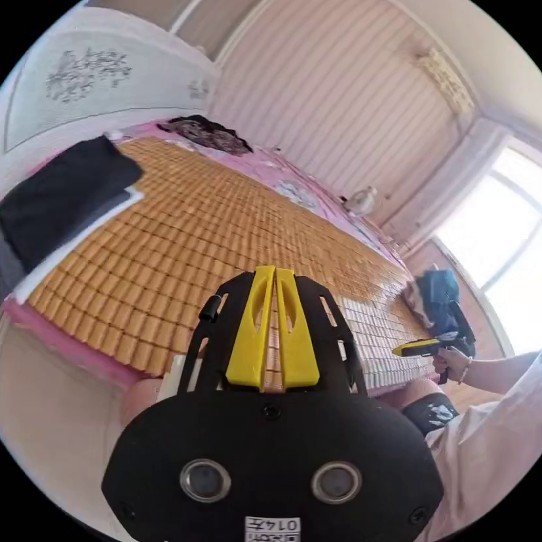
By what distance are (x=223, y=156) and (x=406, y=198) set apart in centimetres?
217.3

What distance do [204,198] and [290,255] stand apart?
32.1 centimetres

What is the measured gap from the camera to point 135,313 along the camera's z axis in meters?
0.233

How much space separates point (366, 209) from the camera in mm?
1317

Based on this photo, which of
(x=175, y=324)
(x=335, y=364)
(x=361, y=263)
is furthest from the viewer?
(x=361, y=263)

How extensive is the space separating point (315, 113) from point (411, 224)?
5.208 feet

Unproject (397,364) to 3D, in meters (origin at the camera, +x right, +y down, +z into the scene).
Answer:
(0.415, 0.312, 0.476)

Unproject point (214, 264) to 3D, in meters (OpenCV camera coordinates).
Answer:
(-0.119, -0.014, 0.379)

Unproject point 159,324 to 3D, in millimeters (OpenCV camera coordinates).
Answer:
(-170, 82, 246)

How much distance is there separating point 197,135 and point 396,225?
7.323 ft

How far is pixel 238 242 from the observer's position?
467 millimetres

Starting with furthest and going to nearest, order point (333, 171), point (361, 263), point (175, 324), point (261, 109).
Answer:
1. point (333, 171)
2. point (261, 109)
3. point (361, 263)
4. point (175, 324)

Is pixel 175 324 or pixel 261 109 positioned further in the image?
pixel 261 109

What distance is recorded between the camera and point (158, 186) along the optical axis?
44.5cm

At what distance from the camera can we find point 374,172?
169.8 centimetres

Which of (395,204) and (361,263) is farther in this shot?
(395,204)

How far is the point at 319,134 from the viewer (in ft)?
4.903

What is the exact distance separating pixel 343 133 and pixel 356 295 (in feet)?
5.722

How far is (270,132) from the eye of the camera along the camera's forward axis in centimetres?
151.5

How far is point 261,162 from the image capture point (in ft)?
3.806

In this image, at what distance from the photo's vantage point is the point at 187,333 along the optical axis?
26.2cm

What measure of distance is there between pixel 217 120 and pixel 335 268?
1833 millimetres

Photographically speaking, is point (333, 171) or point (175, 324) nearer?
point (175, 324)
